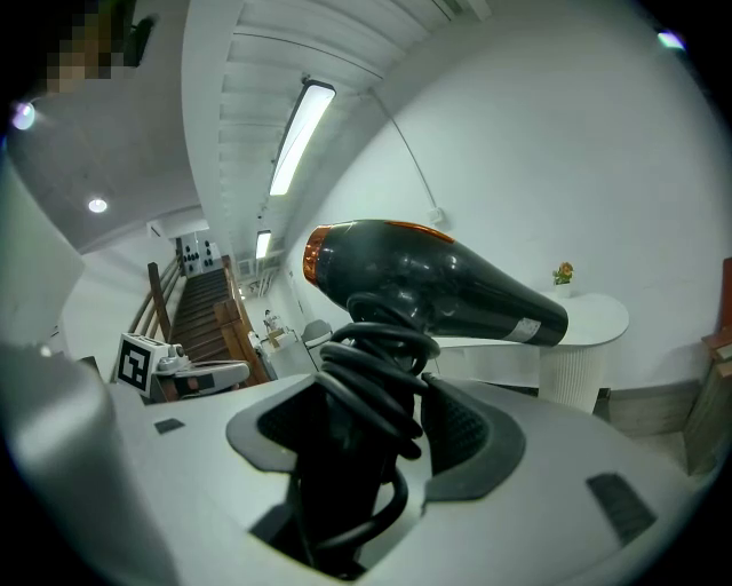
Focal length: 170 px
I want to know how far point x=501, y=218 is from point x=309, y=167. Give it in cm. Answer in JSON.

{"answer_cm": 201.2}

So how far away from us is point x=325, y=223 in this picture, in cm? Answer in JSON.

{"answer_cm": 204.0}

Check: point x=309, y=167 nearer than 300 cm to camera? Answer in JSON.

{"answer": true}

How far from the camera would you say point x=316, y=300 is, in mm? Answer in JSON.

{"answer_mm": 3063}

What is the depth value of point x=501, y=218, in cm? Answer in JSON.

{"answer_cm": 74.2}

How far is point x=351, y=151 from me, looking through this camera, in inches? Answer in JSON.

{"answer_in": 52.8}

